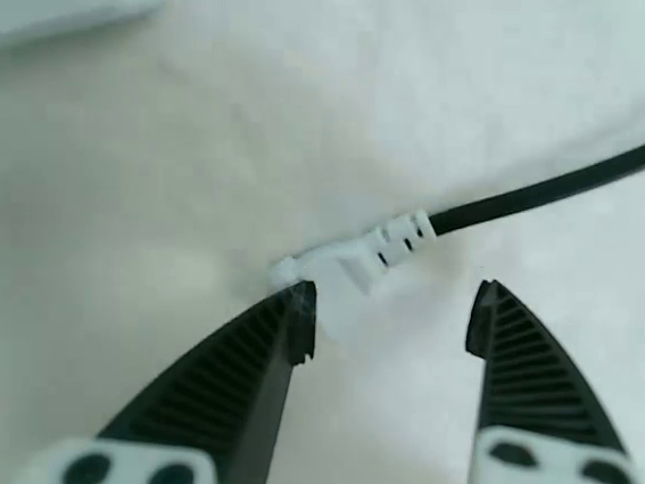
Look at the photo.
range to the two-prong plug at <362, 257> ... 13 centimeters
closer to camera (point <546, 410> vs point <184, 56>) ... Point <546, 410>
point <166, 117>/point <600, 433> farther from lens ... Point <166, 117>
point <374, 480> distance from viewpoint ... 17 centimeters
